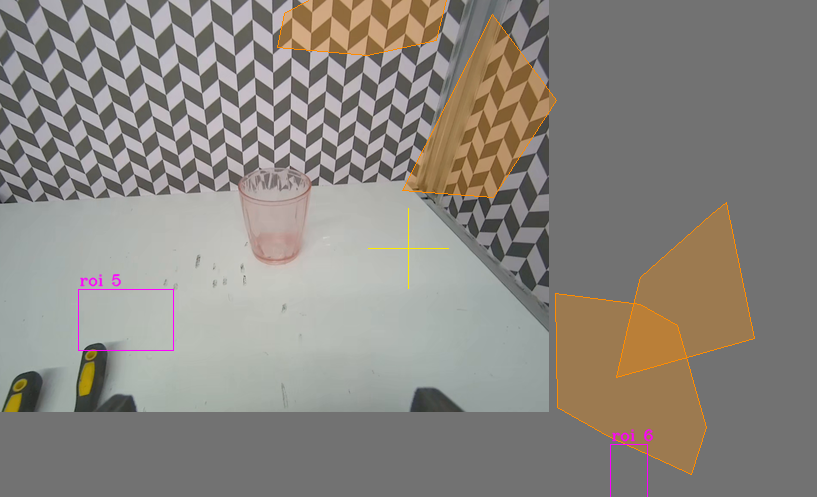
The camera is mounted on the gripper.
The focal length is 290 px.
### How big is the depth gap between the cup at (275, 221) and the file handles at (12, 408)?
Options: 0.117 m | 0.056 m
0.117 m

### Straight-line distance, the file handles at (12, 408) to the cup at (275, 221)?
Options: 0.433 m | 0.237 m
0.237 m

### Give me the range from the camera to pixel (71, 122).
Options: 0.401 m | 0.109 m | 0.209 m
0.401 m

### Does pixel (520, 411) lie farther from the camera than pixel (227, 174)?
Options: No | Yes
No

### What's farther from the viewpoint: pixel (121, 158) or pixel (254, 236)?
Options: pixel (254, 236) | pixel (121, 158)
pixel (121, 158)

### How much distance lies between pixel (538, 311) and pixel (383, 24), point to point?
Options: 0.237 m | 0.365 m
0.365 m

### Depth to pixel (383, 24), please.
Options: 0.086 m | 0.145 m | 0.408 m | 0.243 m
0.408 m

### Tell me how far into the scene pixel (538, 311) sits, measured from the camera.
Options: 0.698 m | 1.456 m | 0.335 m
0.335 m

